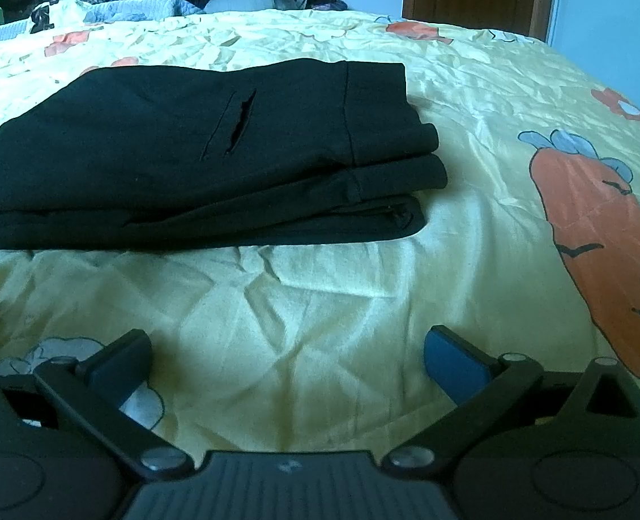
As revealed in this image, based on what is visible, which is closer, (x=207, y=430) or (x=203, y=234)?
(x=207, y=430)

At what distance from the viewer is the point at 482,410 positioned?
0.228 ft

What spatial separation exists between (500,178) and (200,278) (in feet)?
0.591

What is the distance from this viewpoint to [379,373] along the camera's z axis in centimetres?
13.6

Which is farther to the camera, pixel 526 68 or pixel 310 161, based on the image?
pixel 526 68

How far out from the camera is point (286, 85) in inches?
9.81

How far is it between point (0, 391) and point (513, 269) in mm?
188

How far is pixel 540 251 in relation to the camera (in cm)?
18.5

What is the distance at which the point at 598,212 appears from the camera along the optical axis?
212mm

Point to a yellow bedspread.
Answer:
(351, 320)

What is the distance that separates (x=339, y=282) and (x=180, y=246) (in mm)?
72

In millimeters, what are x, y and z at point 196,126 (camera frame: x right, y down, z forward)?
(-70, -77, 226)

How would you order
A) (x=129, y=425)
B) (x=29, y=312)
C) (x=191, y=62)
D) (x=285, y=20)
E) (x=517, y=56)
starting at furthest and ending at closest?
(x=285, y=20), (x=517, y=56), (x=191, y=62), (x=29, y=312), (x=129, y=425)

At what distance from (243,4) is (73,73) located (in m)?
1.569

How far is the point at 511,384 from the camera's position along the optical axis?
78 mm

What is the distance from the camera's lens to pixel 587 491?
4.5 centimetres

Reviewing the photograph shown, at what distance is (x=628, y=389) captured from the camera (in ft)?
0.223

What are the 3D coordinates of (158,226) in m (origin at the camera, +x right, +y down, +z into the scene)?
(-0.068, -0.014, 0.168)
